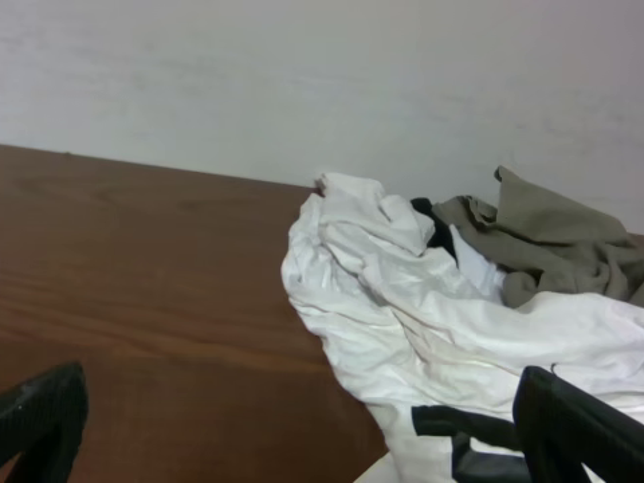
Question: how far do I still have to push forward to be even with the shirt located at (413, 310)
[A] 39.0 centimetres [B] 22.1 centimetres [C] 12.5 centimetres [D] 68.8 centimetres
Answer: B

Question: How far left or right of the fingertips is the shirt located at (413, 310)?
[A] right 8.9 centimetres [B] left 8.9 centimetres
Answer: A

